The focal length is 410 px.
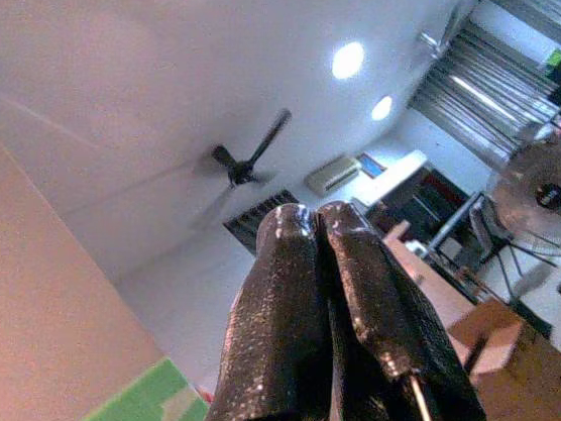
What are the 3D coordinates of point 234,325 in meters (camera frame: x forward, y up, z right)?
(0.063, -0.017, -0.007)

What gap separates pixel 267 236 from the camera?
0.254ft

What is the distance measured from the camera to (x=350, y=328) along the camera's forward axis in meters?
0.062

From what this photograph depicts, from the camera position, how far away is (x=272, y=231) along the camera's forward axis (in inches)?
3.05

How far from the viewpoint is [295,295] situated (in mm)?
63

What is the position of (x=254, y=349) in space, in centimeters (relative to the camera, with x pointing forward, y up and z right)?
(5.8, -1.9, -0.4)

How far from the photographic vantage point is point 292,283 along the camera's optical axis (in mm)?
65

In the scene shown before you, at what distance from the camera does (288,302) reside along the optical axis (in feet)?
0.204

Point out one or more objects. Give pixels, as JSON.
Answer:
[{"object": "ceiling fan", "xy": [247, 164]}]

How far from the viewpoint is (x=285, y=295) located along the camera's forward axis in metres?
0.063

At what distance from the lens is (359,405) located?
0.205 ft
